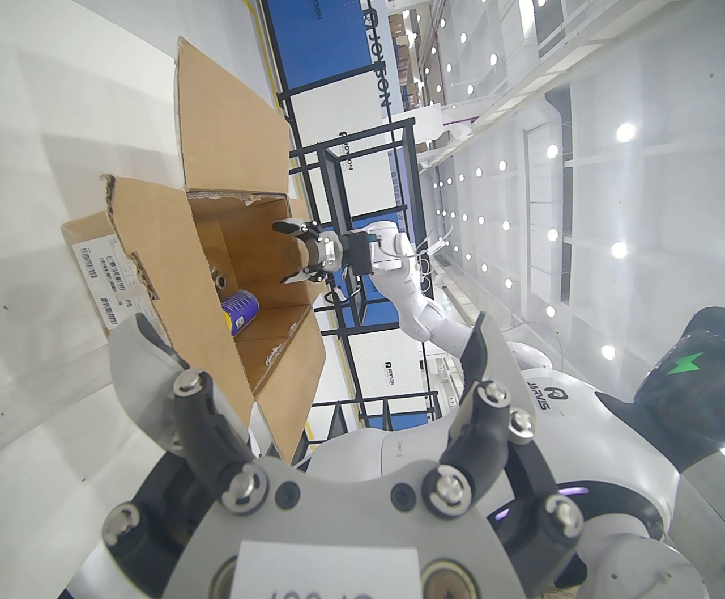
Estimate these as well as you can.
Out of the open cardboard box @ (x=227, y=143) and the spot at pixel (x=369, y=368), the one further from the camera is the spot at pixel (x=369, y=368).
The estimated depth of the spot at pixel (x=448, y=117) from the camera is 14.6 feet.
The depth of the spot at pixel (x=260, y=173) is 1.2 feet.
